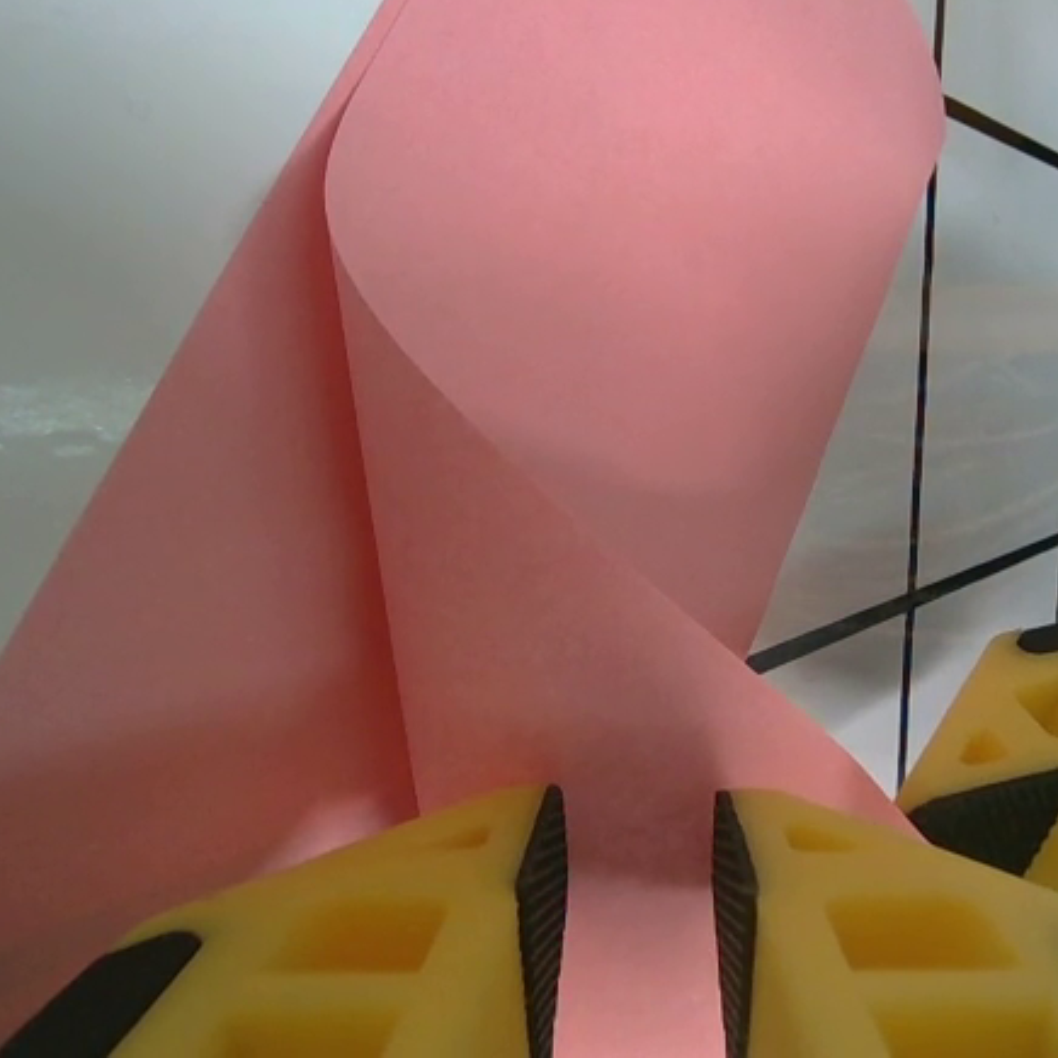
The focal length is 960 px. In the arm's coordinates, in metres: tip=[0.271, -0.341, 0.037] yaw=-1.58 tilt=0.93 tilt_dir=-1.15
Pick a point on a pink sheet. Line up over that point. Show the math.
Pink sheet: at (632, 258)
Going straight down, the gripper lands at: (640, 830)
Offset right in the image ≈ 0.029 m
Offset up in the image ≈ 0.059 m
Image right, in the arm's axes = (cos(yaw), sin(yaw)) = (cos(-1.58), sin(-1.58)) = (-0.009, -1.000)
Image up, in the arm's axes = (-sin(yaw), cos(yaw)) = (1.000, -0.009)
Move = offset right * image right + offset up * image up = 0.029 * (-0.009, -1.000) + 0.059 * (1.000, -0.009) = (0.059, -0.030) m
New position = tip + move = (0.271, -0.341) + (0.059, -0.030) = (0.330, -0.371) m
Distance to move = sqrt(0.059^2 + (-0.030)^2) = 0.066 m
Already lined up (within 0.02 m)? 0.066 >= 0.02, so no
